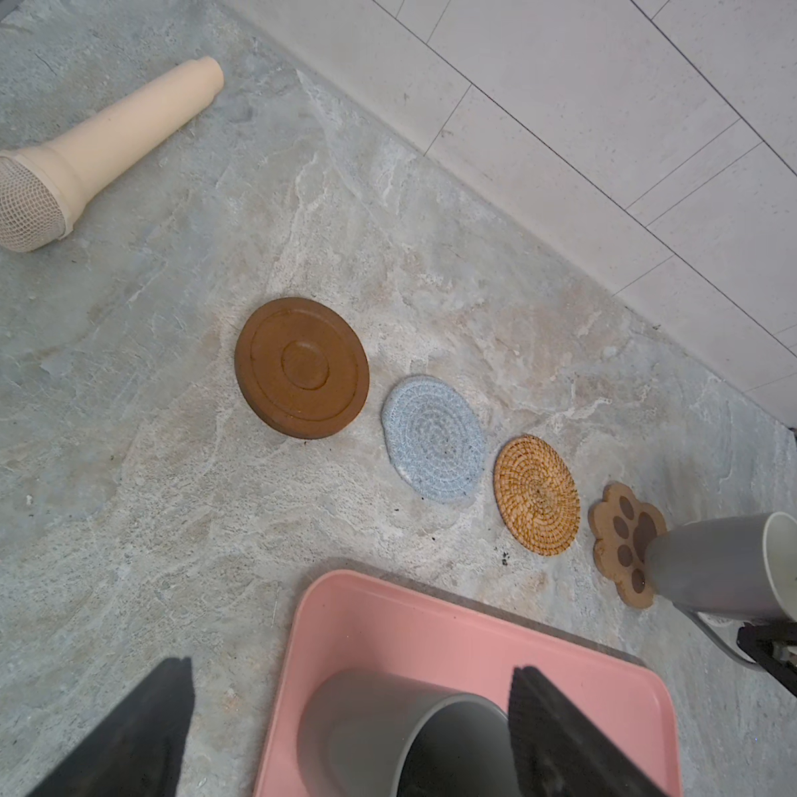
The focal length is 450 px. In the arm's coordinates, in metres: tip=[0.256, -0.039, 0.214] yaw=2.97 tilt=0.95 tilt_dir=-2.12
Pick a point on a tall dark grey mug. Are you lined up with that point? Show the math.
Tall dark grey mug: pixel (398, 732)
Spot straight below the gripper: (196, 636)
Offset right in the image ≈ 0.074 m
Offset up in the image ≈ -0.034 m
Image right, in the arm's axes = (cos(yaw), sin(yaw)) = (cos(2.97), sin(2.97)) = (-0.985, 0.171)
Image up, in the arm's axes = (-sin(yaw), cos(yaw)) = (-0.171, -0.985)
Move = offset right * image right + offset up * image up = 0.074 * (-0.985, 0.171) + (-0.034) * (-0.171, -0.985) = (-0.067, 0.046) m
Target = tip + move = (0.256, -0.039) + (-0.067, 0.046) = (0.189, 0.007) m
Distance to move = sqrt((-0.067)^2 + 0.046^2) = 0.081 m
Lined up (within 0.02 m)? 0.081 >= 0.02, so no
